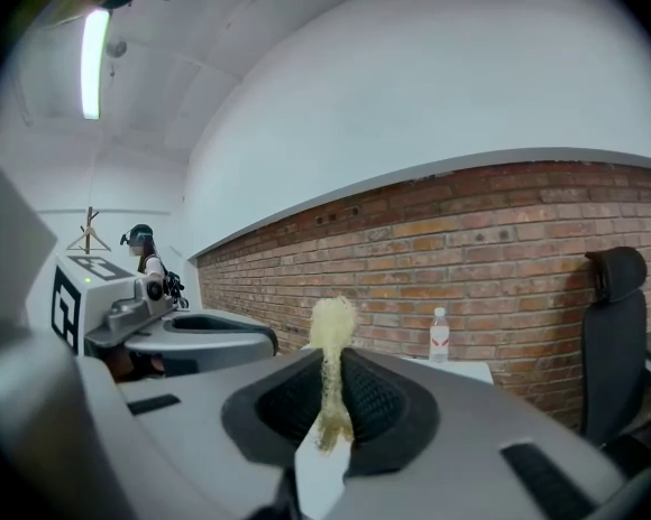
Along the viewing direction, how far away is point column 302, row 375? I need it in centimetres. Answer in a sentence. Point column 302, row 375 has a depth from the camera of 7.6 cm.
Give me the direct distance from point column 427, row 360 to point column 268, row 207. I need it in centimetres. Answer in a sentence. From point column 427, row 360 to point column 268, row 207 it is 97.1 cm.
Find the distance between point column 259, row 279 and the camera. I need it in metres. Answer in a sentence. The camera sees point column 259, row 279 at a depth of 1.141 m.
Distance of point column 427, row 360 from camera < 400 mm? No.
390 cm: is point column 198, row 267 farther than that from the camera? No.
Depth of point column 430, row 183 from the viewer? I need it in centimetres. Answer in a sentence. The camera sees point column 430, row 183 at a depth of 51.2 cm.
